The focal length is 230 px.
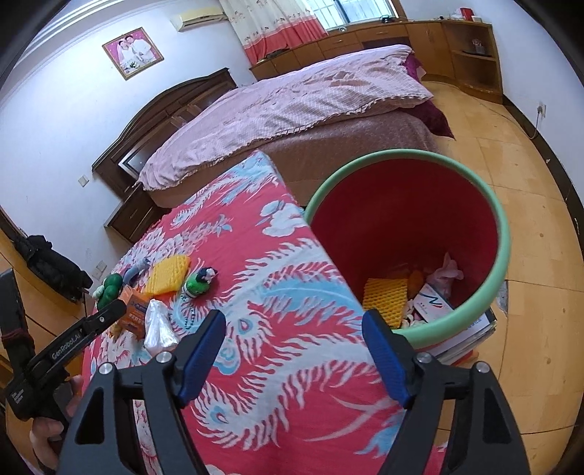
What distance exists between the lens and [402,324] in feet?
1.110

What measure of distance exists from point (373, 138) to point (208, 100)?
244.0 centimetres

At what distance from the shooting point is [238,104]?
154.9cm

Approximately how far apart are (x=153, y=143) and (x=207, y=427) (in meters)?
2.338

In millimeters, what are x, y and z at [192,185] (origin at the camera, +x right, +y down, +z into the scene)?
(-564, -384, 1137)

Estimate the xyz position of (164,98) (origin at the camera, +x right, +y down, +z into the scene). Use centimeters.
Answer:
(-136.8, -165.0, 165.7)

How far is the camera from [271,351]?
0.509ft

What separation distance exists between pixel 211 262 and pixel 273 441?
0.202m

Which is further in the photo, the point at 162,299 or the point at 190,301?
the point at 162,299

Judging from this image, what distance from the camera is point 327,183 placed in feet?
0.951

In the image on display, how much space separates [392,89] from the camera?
450 mm

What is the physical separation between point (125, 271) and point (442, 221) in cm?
59.1

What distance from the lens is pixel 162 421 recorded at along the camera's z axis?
0.043 metres

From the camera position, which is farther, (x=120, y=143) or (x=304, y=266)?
(x=120, y=143)

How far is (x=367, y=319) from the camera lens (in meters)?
0.110

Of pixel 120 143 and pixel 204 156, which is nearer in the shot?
pixel 204 156

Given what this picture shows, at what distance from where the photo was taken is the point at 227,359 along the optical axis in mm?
167
